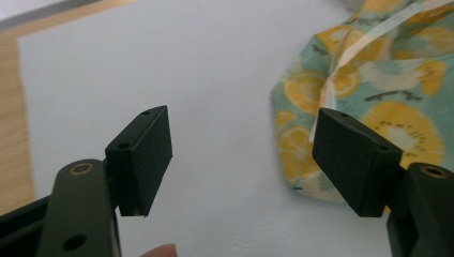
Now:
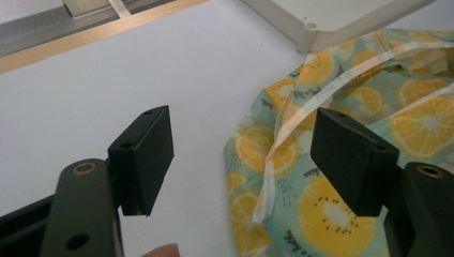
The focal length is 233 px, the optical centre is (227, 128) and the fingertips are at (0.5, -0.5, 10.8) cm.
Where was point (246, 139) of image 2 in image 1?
[295, 85]
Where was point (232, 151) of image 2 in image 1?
[281, 93]
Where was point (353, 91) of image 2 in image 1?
[419, 32]
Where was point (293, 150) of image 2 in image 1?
[354, 78]
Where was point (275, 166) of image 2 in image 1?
[336, 88]
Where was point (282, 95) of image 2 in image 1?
[336, 39]
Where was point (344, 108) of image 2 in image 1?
[406, 50]
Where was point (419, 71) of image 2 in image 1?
out of view
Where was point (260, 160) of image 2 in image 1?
[309, 103]
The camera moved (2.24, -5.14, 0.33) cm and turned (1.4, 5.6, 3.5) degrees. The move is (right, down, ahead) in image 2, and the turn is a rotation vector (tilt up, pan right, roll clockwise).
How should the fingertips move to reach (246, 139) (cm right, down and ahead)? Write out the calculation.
In image 1: (295, 85)
Lens distortion: small
With the camera's turn undone = (295, 85) rotated by (-1.4, -5.6, -3.5) degrees = (268, 88)
Shift in y = 88 - 139 = -51 px
Pixels from centre = 88 - 128 = -40 px
Depth = (focal length * move down - pixels from centre * move ahead) / shift = (233 * (-5.14) - (-40) * 0.33) / (-51) = (-1197.62 - (-13.2)) / (-51) = -1184.42 / (-51) = 23.2 cm
Right of the camera = (x - centre x) * depth / focal length = (246 - 227) * 23.2 / 233 = 1.9 cm
Down from the camera = (y - centre y) * depth / focal length = (139 - 128) * 23.2 / 233 = 1.1 cm
Offset = (right, down, depth) - fingertips = (1.9, 1.1, 23.2) - (0.5, -0.5, 10.8) = (1.4, 1.6, 12.4) cm
Would the fingertips close on that exact spot? no
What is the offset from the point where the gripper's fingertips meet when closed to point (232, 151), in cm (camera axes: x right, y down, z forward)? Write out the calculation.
In image 1: (281, 93)
Lens distortion: small
With the camera's turn undone = (281, 93) rotated by (-1.4, -5.6, -3.5) degrees = (255, 97)
Shift in y = 97 - 151 = -54 px
Pixels from centre = 97 - 128 = -31 px
Depth = (focal length * move down - pixels from centre * move ahead) / shift = (233 * (-5.14) - (-31) * 0.33) / (-54) = (-1197.62 - (-10.23)) / (-54) = -1187.39 / (-54) = 22.0 cm
Right of the camera = (x - centre x) * depth / focal length = (232 - 227) * 22.0 / 233 = 0.5 cm
Down from the camera = (y - centre y) * depth / focal length = (151 - 128) * 22.0 / 233 = 2.2 cm
Offset = (right, down, depth) - fingertips = (0.5, 2.2, 22.0) - (0.5, -0.5, 10.8) = (0.0, 2.7, 11.2) cm
Would the fingertips close on that exact spot? no
